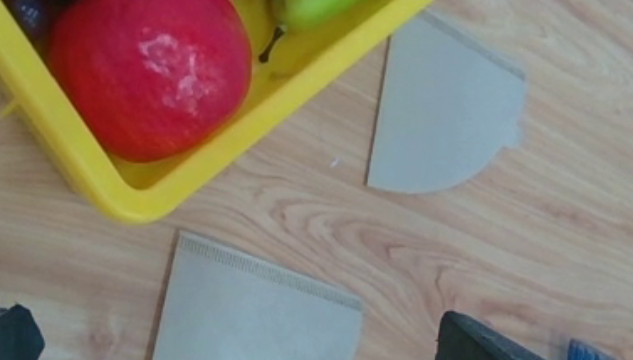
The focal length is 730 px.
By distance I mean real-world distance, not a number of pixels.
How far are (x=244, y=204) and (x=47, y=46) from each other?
12.7cm

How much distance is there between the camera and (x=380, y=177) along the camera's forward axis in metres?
0.406

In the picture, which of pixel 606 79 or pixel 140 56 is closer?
pixel 140 56

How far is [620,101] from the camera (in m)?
0.555

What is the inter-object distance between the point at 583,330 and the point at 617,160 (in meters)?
0.127

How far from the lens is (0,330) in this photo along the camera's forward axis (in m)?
0.127

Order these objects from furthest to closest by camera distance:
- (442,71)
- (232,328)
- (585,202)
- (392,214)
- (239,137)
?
(585,202)
(442,71)
(392,214)
(232,328)
(239,137)

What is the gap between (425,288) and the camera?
41.8 centimetres

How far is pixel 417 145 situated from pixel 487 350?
30.7cm

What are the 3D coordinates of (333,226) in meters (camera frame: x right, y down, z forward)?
(0.008, 0.025, 0.385)

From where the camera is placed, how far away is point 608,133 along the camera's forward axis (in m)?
0.543

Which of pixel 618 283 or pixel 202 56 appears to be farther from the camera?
pixel 618 283

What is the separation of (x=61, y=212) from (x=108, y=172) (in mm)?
63

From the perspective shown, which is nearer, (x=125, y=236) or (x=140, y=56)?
(x=140, y=56)

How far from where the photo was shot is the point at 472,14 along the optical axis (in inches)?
18.56

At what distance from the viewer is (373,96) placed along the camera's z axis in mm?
414

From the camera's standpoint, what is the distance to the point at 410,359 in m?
0.404

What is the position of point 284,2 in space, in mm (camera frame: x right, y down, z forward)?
(-16, -83, 352)

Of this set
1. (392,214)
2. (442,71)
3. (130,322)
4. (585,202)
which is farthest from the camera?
(585,202)

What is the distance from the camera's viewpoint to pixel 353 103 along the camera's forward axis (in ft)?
1.325

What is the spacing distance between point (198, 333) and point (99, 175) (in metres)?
0.107

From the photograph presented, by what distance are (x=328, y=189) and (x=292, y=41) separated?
7.8 centimetres

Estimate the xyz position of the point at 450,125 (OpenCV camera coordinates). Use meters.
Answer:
(0.077, -0.031, 0.444)
